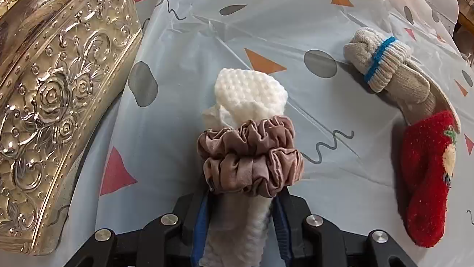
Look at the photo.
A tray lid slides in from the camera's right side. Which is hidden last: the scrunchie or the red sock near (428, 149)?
the scrunchie
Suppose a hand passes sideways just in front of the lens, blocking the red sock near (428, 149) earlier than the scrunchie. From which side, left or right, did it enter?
right
